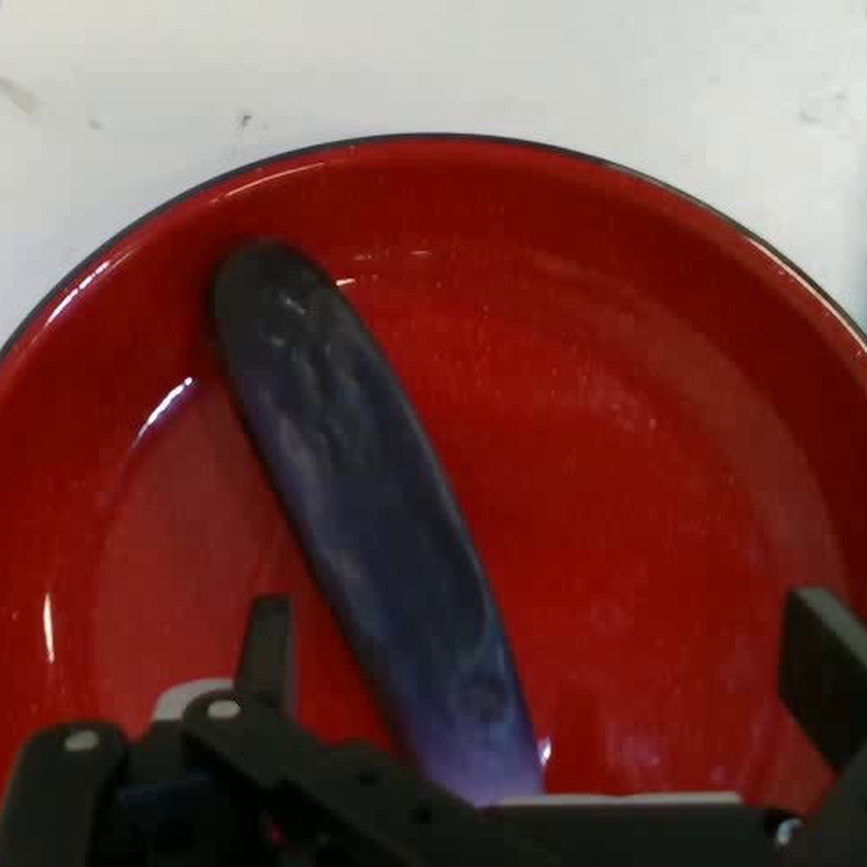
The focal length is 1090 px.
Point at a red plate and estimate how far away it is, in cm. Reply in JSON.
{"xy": [658, 363], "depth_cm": 30.1}
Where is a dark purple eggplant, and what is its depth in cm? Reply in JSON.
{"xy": [367, 506], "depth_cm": 25.9}
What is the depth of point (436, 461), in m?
0.263
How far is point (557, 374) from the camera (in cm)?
30.5
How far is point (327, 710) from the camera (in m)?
0.273
